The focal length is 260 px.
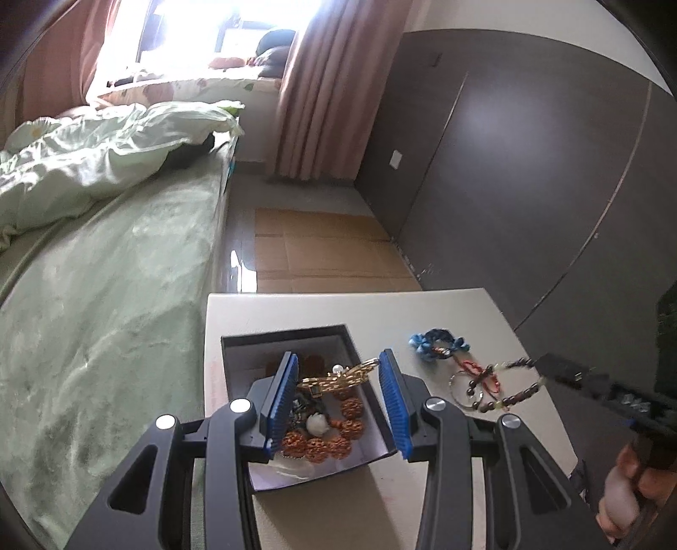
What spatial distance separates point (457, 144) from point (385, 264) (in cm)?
63.6

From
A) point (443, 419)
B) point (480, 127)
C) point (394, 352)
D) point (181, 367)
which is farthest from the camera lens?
point (480, 127)

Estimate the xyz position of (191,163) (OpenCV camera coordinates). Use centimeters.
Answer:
(-37.4, -31.9, 52.4)

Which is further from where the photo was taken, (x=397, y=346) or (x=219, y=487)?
(x=397, y=346)

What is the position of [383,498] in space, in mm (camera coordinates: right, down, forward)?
(39, 182, 171)

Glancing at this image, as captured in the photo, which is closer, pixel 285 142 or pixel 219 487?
pixel 219 487

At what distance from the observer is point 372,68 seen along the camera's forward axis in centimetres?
109.0

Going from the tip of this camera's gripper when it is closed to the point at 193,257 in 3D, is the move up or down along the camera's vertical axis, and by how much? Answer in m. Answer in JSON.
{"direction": "up", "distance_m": 0.081}

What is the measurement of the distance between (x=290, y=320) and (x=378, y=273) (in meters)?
0.878

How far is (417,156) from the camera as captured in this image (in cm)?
109.2

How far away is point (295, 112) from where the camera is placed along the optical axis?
3.919 feet

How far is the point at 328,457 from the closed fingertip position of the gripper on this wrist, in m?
0.107

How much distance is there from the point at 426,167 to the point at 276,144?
87.3 cm

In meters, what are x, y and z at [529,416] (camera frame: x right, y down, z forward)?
(0.265, 0.176, 0.256)

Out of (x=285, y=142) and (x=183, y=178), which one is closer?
(x=183, y=178)

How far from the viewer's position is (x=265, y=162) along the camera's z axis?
149.6cm

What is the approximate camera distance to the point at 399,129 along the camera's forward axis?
1190 mm

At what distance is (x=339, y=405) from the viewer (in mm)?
201

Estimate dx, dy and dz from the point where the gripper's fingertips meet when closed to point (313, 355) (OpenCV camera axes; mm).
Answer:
(-22, 24, 95)

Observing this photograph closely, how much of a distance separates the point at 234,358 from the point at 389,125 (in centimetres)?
153.4

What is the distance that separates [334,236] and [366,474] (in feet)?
3.773

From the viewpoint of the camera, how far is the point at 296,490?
0.163 meters

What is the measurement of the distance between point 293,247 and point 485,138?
0.914 metres

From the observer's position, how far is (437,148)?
3.154 feet

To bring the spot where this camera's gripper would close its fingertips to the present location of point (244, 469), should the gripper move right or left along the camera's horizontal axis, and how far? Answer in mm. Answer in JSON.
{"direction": "left", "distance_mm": 26}

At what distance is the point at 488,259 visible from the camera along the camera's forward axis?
0.783 m

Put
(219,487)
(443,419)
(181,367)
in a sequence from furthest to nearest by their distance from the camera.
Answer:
(181,367)
(443,419)
(219,487)
